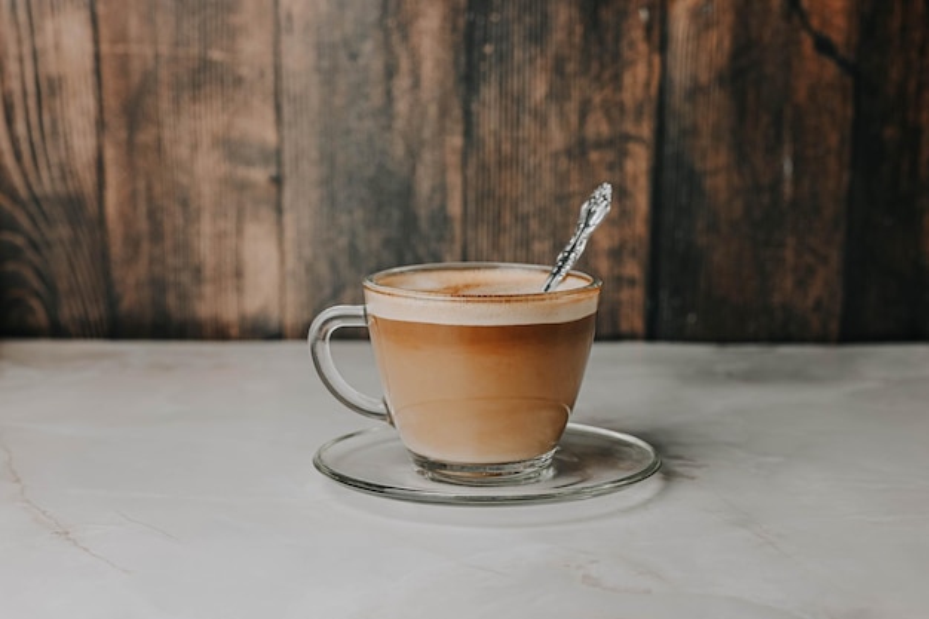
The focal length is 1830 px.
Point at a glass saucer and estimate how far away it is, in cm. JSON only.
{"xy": [563, 483], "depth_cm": 71.5}
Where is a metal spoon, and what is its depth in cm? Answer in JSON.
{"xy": [580, 233], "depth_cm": 76.0}
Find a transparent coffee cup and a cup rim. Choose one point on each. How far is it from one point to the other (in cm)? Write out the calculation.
Transparent coffee cup: pixel (469, 364), depth: about 70.0 cm
Cup rim: pixel (478, 297), depth: about 69.6 cm
Offset in the image plane: about 2.6 cm
Depth offset = 70.0 - 69.6 = 0.4 cm
Distance = sqrt(offset in the image plane^2 + depth offset^2) = sqrt(2.6^2 + 0.4^2) = 2.6 cm
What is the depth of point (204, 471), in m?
0.75
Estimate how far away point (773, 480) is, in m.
0.74
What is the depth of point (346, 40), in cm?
100.2
